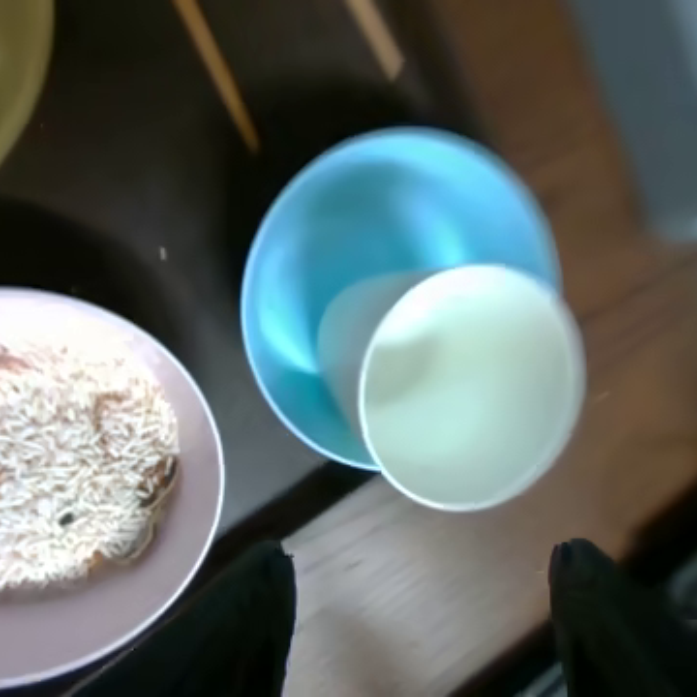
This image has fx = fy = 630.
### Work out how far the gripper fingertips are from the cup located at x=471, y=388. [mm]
119 millimetres.

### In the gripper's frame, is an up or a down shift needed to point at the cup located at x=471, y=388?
Down.

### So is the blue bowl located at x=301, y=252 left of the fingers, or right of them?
Left.

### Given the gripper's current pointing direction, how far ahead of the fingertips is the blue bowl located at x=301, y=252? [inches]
6.2 inches.

